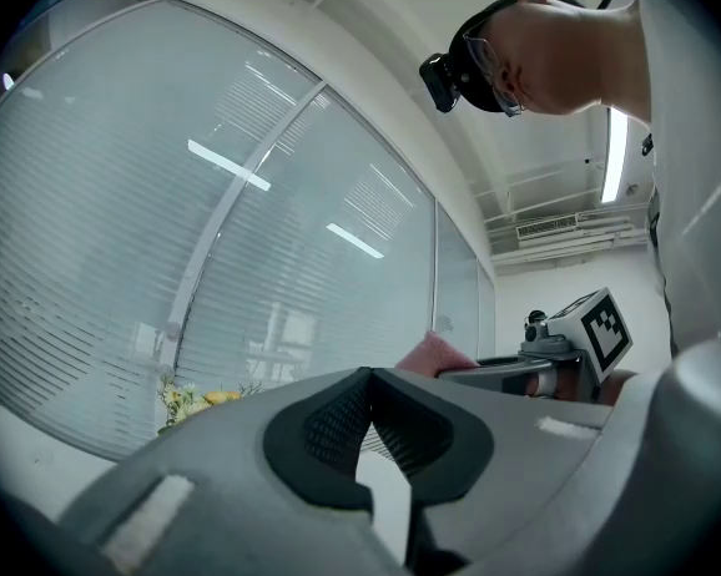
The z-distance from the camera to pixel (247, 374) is 43.1 centimeters.
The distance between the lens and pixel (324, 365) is 58.7 centimeters.
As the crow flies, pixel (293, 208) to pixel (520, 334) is 329.4 centimeters.
